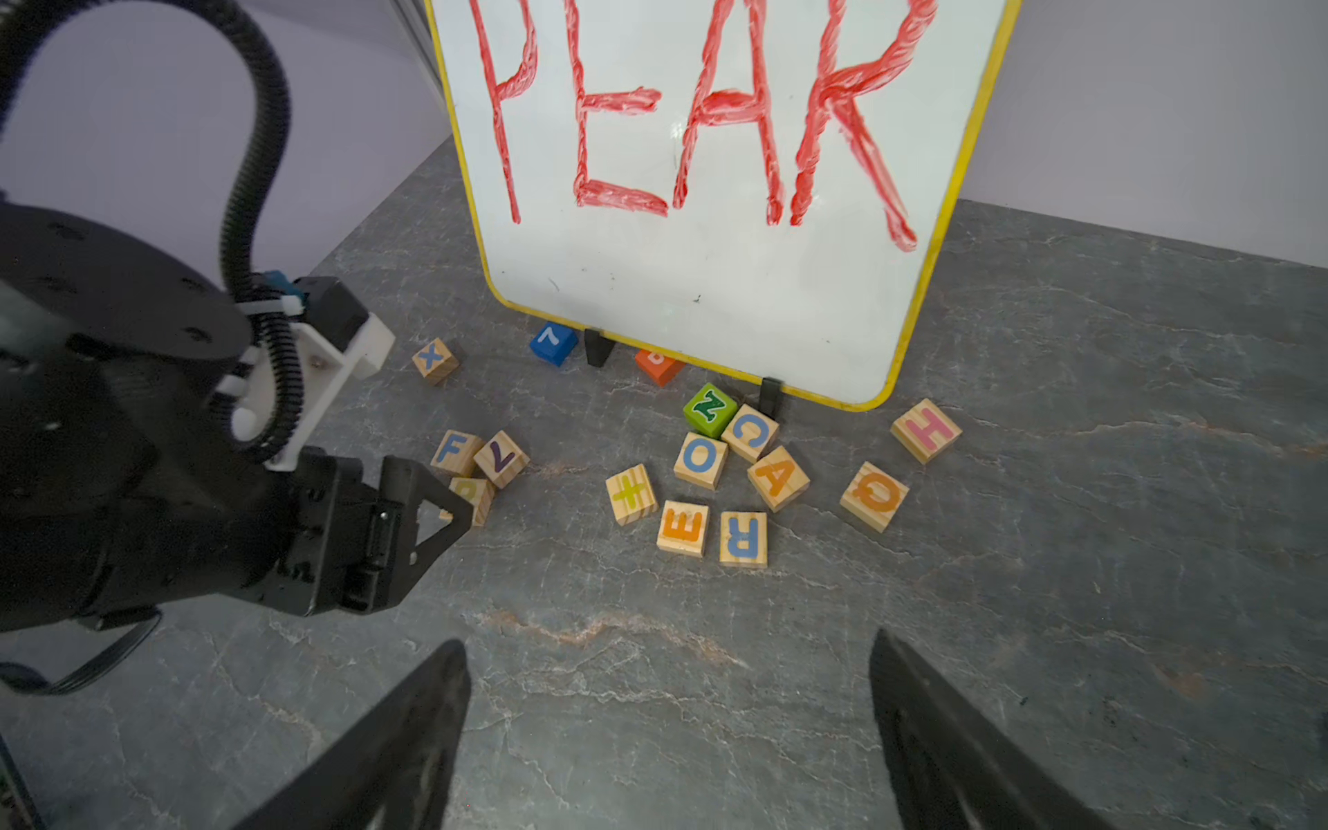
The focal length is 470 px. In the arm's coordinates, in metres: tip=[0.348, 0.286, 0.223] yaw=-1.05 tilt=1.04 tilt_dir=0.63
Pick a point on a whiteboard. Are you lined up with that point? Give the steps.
Whiteboard: pixel (768, 274)
Spot straight below the gripper: (734, 706)
Gap right in the picture ≈ 0.044 m
Gap up in the picture ≈ 0.219 m
Picture right, in the arm's axes = (cos(yaw), sin(yaw)) = (cos(-1.05), sin(-1.05)) = (0.498, -0.867)
Picture up, in the arm's axes = (-sin(yaw), cos(yaw)) = (0.867, 0.498)
Move = gap right * picture right + gap up * picture up = 0.044 * (0.498, -0.867) + 0.219 * (0.867, 0.498) = (0.212, 0.071) m
New position = tip + move = (0.348, 0.286) + (0.212, 0.071) = (0.560, 0.357) m
Distance to move = sqrt(0.212^2 + 0.071^2) = 0.224 m
Lined up (within 0.02 m)? 0.224 >= 0.02, so no
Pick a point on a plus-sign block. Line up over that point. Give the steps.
Plus-sign block: pixel (633, 503)
Spot straight below the gripper: (734, 706)
Gap right in the picture ≈ -0.059 m
Gap up in the picture ≈ 0.112 m
Picture right, in the arm's axes = (cos(yaw), sin(yaw)) = (cos(-1.05), sin(-1.05)) = (0.498, -0.867)
Picture up, in the arm's axes = (-sin(yaw), cos(yaw)) = (0.867, 0.498)
Move = gap right * picture right + gap up * picture up = -0.059 * (0.498, -0.867) + 0.112 * (0.867, 0.498) = (0.068, 0.107) m
New position = tip + move = (0.348, 0.286) + (0.068, 0.107) = (0.416, 0.393) m
Distance to move = sqrt(0.068^2 + 0.107^2) = 0.127 m
Lined up before moving (within 0.02 m)? 0.127 >= 0.02, so no
